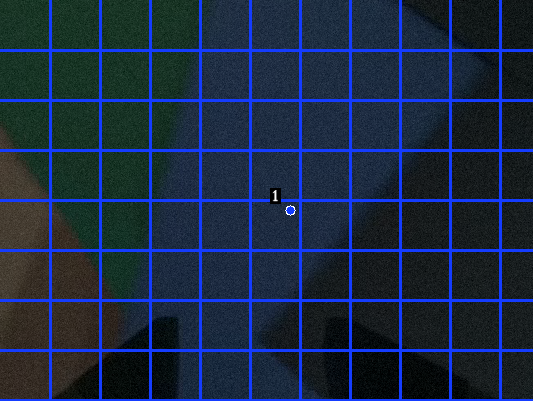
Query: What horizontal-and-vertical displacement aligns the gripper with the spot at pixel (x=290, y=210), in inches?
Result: right: 0.5 inches / up: 0.7 inches
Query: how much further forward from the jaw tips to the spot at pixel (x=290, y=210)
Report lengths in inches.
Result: ~1.9 inches
